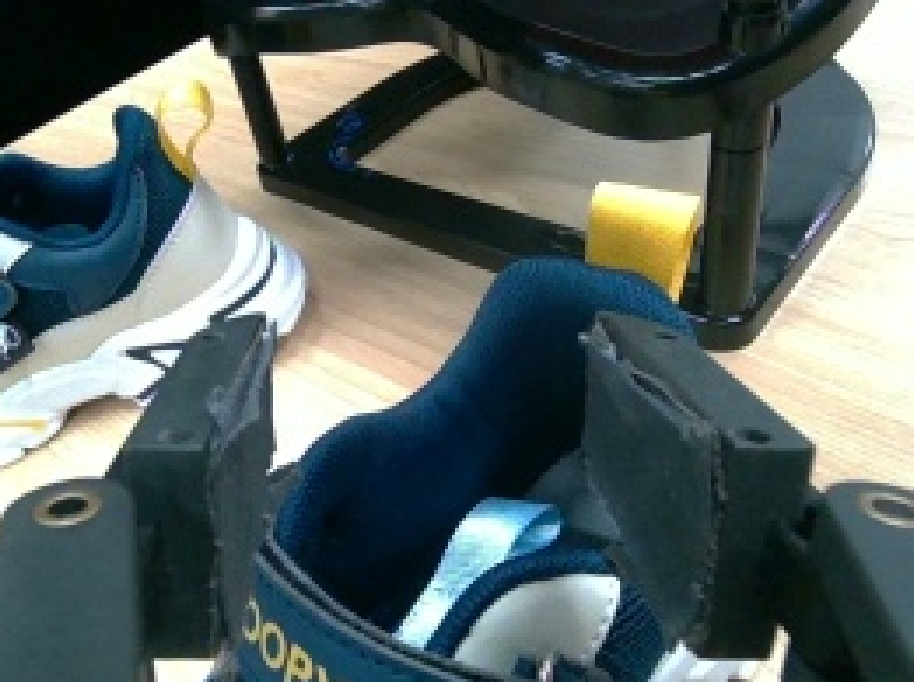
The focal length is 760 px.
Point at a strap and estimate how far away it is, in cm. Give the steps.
Position in the image: (642, 218)
Edge pixels: (590, 226), (692, 249)
Size in pixels = sqrt((692 - 590)**2 + (249 - 226)**2) = 105 px
Physical size ~ 2.0 cm
Distance = focal length * physical size / size in pixels = 760 * 2.0 / 105 = 14.5 cm
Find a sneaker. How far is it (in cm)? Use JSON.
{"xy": [82, 264], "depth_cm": 26.5}
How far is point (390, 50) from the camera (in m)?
0.534
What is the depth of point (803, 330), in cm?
26.4
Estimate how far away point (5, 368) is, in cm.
28.0
